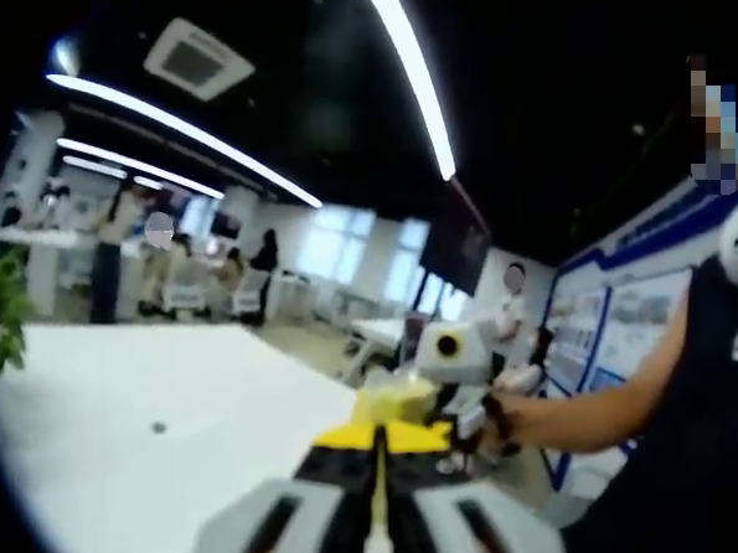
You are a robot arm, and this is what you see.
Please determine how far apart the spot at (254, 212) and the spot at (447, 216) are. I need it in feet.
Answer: 19.3 ft.
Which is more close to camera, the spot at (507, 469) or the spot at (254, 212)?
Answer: The spot at (507, 469).
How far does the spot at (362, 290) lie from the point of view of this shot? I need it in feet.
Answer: 15.8 ft.
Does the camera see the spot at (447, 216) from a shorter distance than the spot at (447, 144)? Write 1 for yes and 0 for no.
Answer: 1
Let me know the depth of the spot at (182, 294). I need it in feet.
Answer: 6.9 ft.
